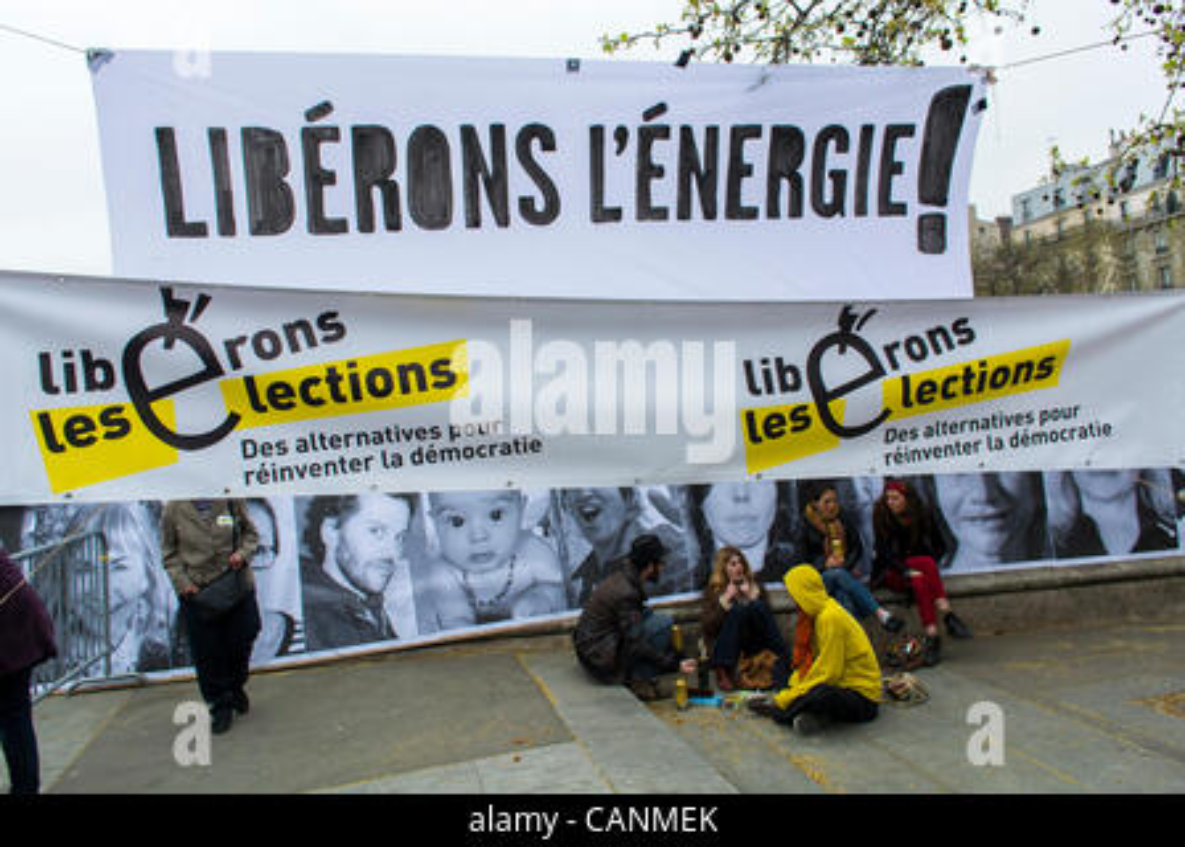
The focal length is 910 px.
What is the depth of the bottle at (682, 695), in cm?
628.1
